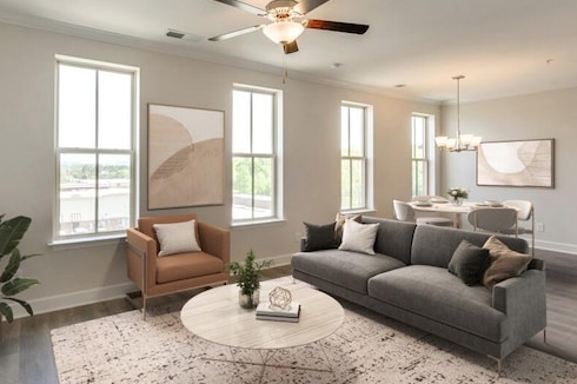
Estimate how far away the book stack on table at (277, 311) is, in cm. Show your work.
Endpoints: (255, 310), (300, 312)
Physical size ~ 29.9 cm
Apparent size = sqrt((300 - 255)**2 + (312 - 310)**2) = 45 px
Focal length ~ 370 px
Distance = focal length * physical size / apparent size = 370 * 29.9 / 45 = 245.8 cm
